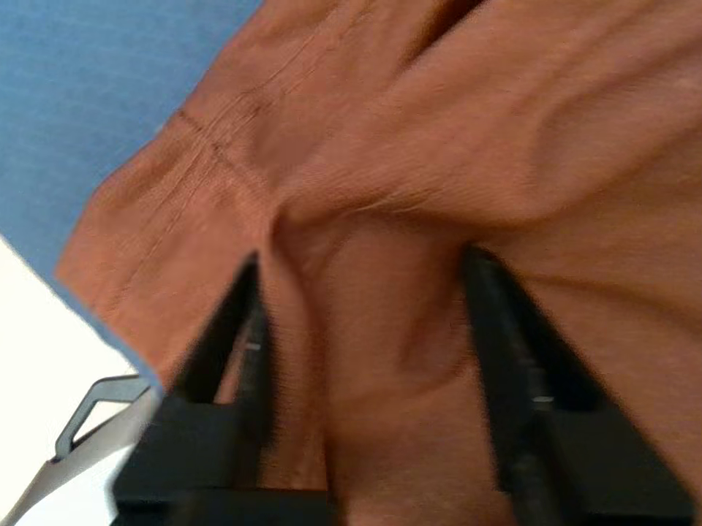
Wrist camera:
1. I need to know: is the spot at (78, 44) over 0.12 meters from the camera? True or false?
True.
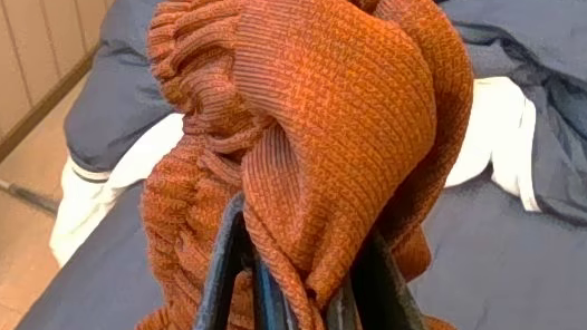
2. I need to know: is the spot at (133, 47) over 2 meters from the camera? True or false?
False.
